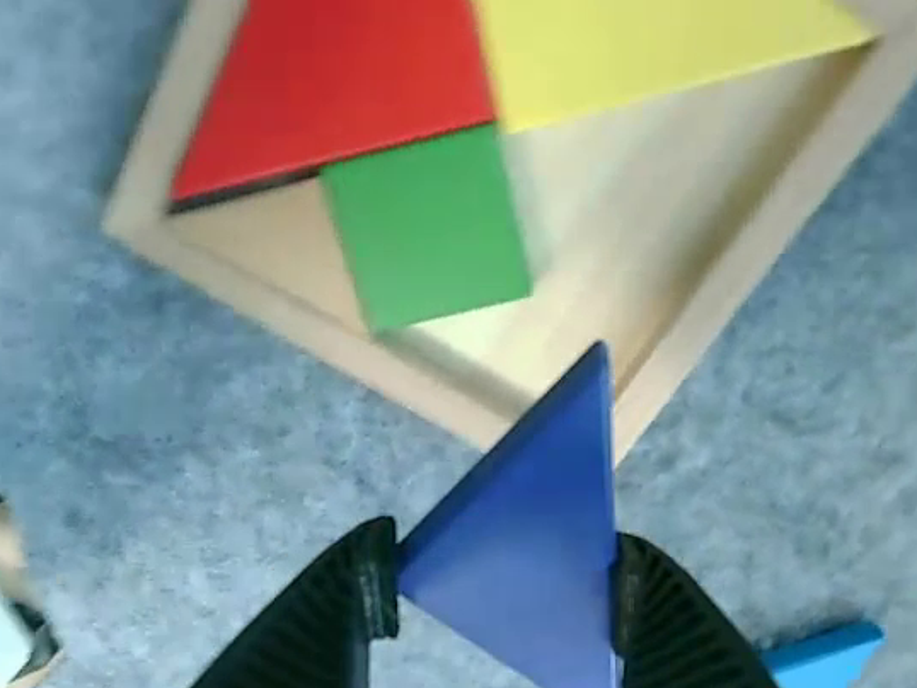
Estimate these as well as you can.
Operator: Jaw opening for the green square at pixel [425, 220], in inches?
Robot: 1.4
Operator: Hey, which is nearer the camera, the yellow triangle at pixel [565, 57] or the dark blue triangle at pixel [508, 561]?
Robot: dark blue triangle
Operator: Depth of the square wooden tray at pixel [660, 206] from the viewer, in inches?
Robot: 6.3
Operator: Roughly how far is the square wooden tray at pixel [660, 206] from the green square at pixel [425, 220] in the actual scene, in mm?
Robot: 49
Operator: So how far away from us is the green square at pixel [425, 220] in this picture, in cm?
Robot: 15.5
